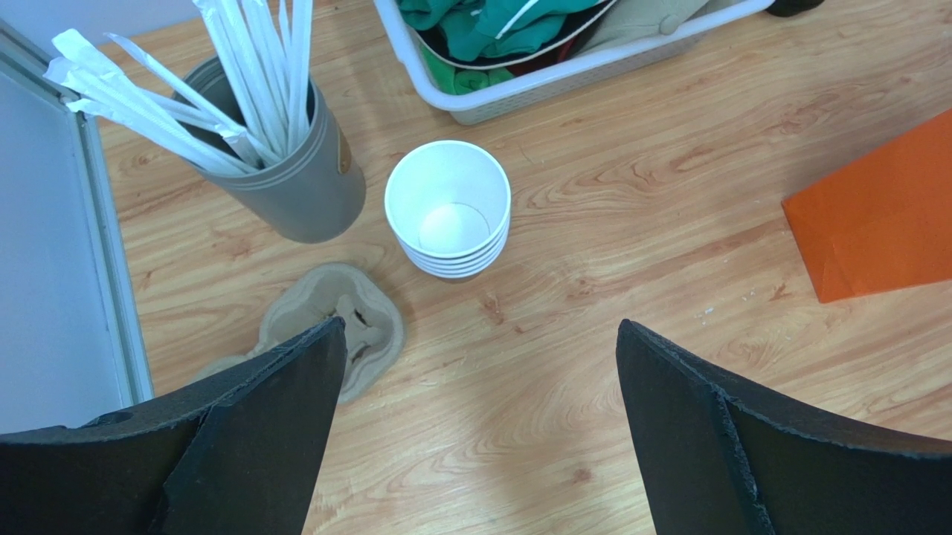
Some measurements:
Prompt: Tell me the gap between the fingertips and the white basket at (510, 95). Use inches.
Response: 13.6 inches

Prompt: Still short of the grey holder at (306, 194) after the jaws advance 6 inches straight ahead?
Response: yes

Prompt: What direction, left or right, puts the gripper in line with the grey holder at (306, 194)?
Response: left

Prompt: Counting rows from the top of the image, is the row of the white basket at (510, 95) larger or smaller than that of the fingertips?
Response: smaller

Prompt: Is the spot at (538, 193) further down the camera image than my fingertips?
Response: no

